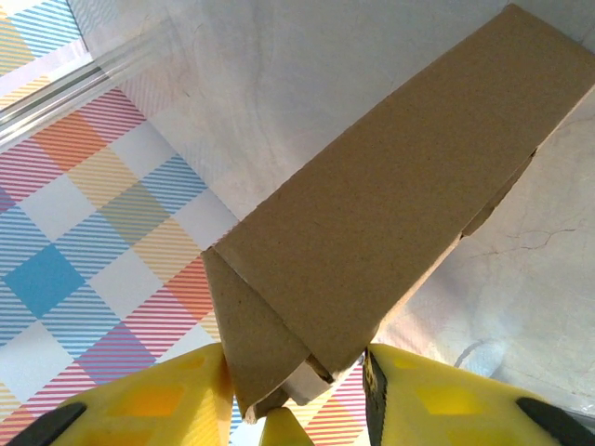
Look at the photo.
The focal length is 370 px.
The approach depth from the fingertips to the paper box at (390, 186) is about 0.023 meters.
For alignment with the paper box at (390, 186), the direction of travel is right.
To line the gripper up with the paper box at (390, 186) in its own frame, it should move 0.024 meters right and 0.039 meters up.
